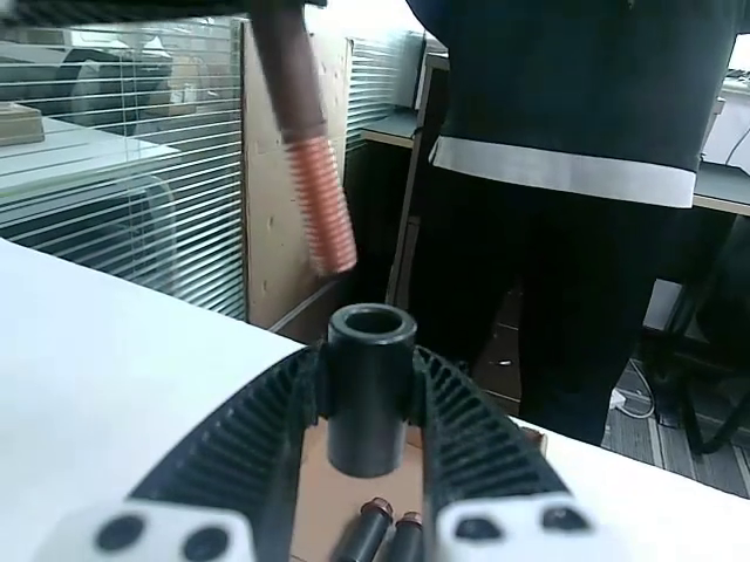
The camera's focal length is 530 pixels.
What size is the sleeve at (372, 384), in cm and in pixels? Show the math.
Actual size ≈ 4.7 cm
Edges: (372, 303), (372, 478)
Apparent size = 478 − 303 = 175 px
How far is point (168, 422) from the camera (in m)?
0.381
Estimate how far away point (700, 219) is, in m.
1.548
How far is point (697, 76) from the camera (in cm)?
62.3
